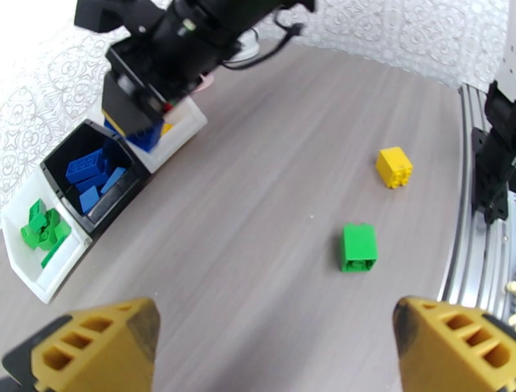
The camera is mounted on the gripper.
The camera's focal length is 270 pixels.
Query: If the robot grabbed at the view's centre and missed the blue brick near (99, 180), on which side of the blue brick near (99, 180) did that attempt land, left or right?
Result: right
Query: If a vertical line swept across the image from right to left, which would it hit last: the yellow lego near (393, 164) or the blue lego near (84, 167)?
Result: the blue lego
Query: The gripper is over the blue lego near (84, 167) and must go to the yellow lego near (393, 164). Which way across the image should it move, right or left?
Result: right
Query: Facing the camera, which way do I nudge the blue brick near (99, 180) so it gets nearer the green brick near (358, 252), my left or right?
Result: left
